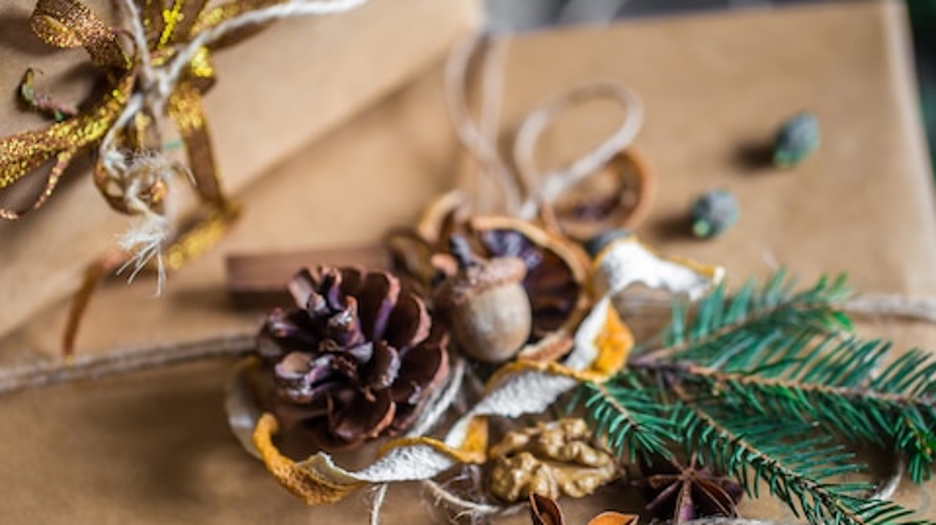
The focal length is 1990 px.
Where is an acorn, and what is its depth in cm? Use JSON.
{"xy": [485, 305], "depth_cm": 38.8}
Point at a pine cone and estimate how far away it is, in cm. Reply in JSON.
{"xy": [352, 356], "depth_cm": 38.2}
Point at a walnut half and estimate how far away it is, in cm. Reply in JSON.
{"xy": [548, 463], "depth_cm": 38.9}
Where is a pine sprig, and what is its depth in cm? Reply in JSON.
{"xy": [817, 406], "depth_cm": 39.0}
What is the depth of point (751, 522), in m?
0.376
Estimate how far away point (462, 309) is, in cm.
38.8
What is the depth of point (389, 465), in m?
0.383
